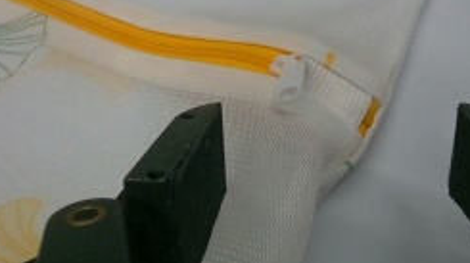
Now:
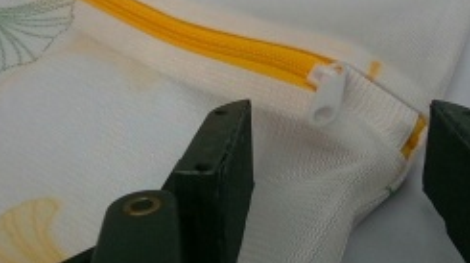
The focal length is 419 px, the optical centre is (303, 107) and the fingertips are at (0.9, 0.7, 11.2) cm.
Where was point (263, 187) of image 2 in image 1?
[234, 174]
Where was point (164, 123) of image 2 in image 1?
[139, 124]
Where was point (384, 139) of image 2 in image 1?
[342, 119]
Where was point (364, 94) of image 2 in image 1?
[322, 80]
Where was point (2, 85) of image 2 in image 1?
out of view
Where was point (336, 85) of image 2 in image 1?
[297, 72]
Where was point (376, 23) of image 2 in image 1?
[333, 24]
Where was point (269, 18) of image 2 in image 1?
[233, 24]
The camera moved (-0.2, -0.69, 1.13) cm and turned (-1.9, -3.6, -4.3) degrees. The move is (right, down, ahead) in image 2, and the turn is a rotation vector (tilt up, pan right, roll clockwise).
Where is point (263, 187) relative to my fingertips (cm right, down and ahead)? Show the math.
Same point in image 1: (234, 174)
Lens distortion: small
Without the rotation = (234, 174) rotated by (1.9, 3.6, 4.3) degrees = (257, 155)
Disparity in y = 155 − 187 = -32 px
Pixels from centre = 155 − 107 = 48 px
Depth = (focal length × move down − pixels from centre × move ahead) ÷ disparity = (419 × (-0.69) − 48 × 1.13) ÷ (-32) = (-289.11 − 54.24) ÷ (-32) = -343.35 ÷ (-32) = 10.7 cm
Right of the camera = (x − centre x) × depth ÷ focal length = (263 − 303) × 10.7 ÷ 419 = -1.0 cm
Down from the camera = (y − centre y) × depth ÷ focal length = (187 − 107) × 10.7 ÷ 419 = 2.0 cm
From the fingertips = (right, down, depth) − fingertips = (-1.0, 2.0, 10.7) − (0.9, 0.7, 11.2) = (-1.9, 1.3, -0.5) cm
Between the fingers? maybe
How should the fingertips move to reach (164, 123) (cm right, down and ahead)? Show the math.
Same point in image 1: (139, 124)
Lens distortion: small
Without the rotation = (139, 124) rotated by (1.9, 3.6, 4.3) degrees = (168, 99)
Disparity in y = 99 − 123 = -24 px
Pixels from centre = 99 − 107 = -8 px
Depth = (focal length × move down − pixels from centre × move ahead) ÷ disparity = (419 × (-0.69) − (-8) × 1.13) ÷ (-24) = (-289.11 − (-9.04)) ÷ (-24) = -280.07 ÷ (-24) = 11.7 cm
Right of the camera = (x − centre x) × depth ÷ focal length = (164 − 303) × 11.7 ÷ 419 = -3.9 cm
Down from the camera = (y − centre y) × depth ÷ focal length = (123 − 107) × 11.7 ÷ 419 = 0.4 cm
From the fingertips = (right, down, depth) − fingertips = (-3.9, 0.4, 11.7) − (0.9, 0.7, 11.2) = (-4.8, -0.3, 0.5) cm
Between the fingers? maybe
